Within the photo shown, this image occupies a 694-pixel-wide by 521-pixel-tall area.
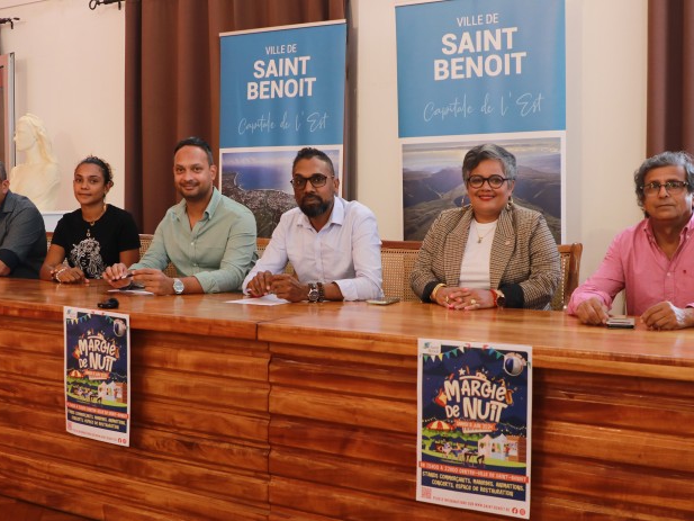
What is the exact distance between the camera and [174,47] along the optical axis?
4961 millimetres

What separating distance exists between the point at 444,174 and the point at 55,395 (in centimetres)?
240

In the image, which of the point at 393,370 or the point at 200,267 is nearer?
the point at 393,370

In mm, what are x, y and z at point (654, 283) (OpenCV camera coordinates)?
(921, 67, 2234)

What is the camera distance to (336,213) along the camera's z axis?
2.80 metres

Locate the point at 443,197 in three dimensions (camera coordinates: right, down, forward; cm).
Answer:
(52, -34, 402)

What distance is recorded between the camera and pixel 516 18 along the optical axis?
364cm

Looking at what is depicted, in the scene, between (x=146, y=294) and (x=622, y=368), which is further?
(x=146, y=294)

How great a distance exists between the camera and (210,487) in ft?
6.21

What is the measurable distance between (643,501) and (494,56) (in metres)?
2.75

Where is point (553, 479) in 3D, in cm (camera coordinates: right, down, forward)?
(41, 44, 149)

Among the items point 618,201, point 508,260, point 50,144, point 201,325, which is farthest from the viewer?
point 50,144

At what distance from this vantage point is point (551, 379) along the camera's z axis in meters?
1.50

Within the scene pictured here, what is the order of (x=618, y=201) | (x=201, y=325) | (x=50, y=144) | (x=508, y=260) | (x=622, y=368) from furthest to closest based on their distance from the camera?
(x=50, y=144) → (x=618, y=201) → (x=508, y=260) → (x=201, y=325) → (x=622, y=368)

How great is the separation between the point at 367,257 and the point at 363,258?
0.5 inches

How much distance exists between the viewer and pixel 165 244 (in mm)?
3139

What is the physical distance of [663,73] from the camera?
11.4 ft

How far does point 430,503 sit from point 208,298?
1.15m

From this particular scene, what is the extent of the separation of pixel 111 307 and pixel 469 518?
1.13 metres

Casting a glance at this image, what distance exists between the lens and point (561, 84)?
356cm

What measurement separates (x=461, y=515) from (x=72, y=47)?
16.9 ft

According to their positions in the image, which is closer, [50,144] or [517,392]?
[517,392]

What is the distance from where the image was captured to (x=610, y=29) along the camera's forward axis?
369 cm
